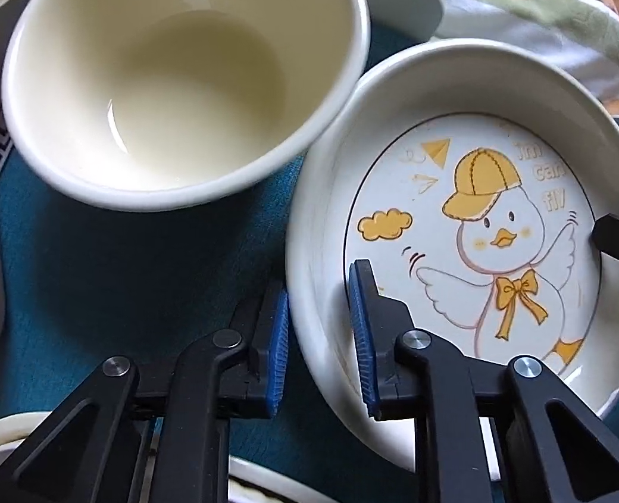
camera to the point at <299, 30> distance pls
10.4 centimeters.

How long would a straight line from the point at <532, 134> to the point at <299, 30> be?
11.8 centimeters.

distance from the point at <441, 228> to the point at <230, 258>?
8.0 centimeters.

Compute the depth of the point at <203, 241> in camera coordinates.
13.2 centimeters.

